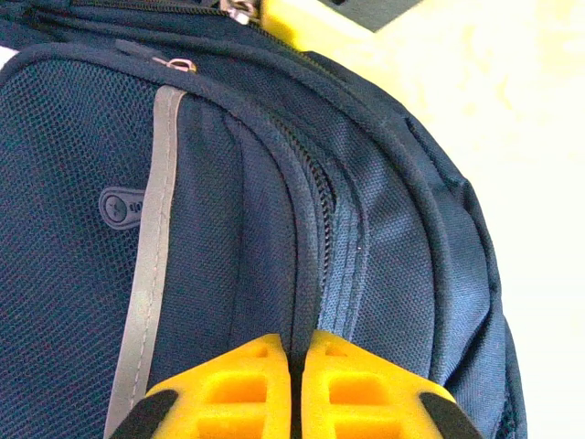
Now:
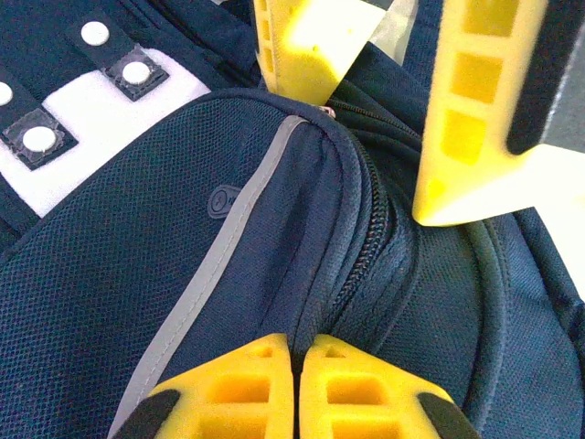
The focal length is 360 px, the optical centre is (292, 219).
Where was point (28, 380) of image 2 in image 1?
out of view
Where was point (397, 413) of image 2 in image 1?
on the gripper
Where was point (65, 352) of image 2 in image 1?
out of view
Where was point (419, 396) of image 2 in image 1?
on the gripper
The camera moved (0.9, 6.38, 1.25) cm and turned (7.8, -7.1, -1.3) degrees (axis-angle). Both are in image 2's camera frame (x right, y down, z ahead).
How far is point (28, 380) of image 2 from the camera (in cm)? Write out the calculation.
Same point in image 1: out of view, so can't triangulate
Estimated depth ≈ 12.8 cm
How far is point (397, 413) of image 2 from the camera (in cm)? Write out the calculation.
Same point in image 1: it moves with the camera, so can't triangulate
Estimated depth ≈ 5.7 cm
